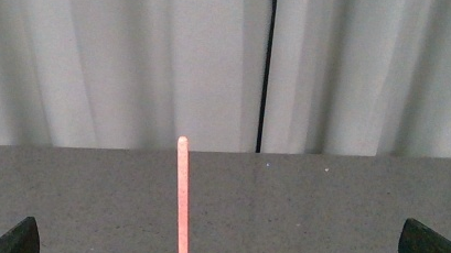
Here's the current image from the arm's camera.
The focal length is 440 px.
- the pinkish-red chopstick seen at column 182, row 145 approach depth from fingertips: 0.172 metres
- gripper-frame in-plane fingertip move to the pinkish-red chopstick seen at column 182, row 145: 0.003 metres left, 0.084 metres down
